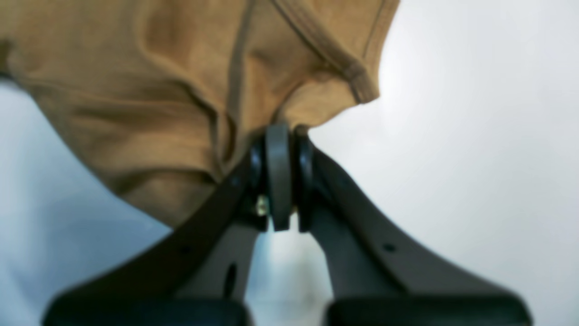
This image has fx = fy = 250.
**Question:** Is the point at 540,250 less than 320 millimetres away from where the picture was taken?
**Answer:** Yes

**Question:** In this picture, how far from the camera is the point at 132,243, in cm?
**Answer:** The point at 132,243 sits about 12.8 centimetres away.

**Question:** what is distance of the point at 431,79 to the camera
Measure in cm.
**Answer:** Maybe 13.6 centimetres.

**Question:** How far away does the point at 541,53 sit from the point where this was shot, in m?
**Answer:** I'd say 0.141 metres.

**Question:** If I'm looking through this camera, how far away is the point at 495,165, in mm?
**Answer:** Estimated at 149 millimetres.

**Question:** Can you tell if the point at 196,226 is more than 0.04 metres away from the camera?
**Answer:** Yes

